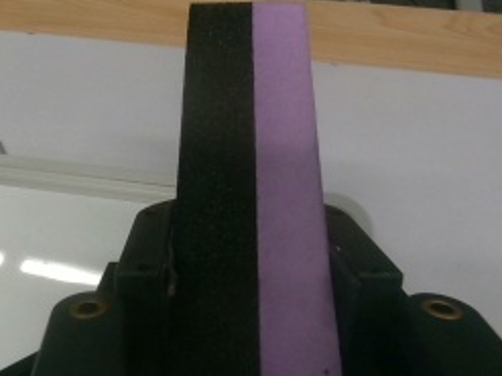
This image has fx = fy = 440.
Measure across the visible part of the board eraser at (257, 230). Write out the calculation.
Physical size ≈ 3.0 cm
Endpoints: (173, 230), (326, 230)
Size in pixels = 326 − 173 = 153 px
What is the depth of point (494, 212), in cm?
21.4
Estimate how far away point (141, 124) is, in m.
0.250
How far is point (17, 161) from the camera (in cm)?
22.3
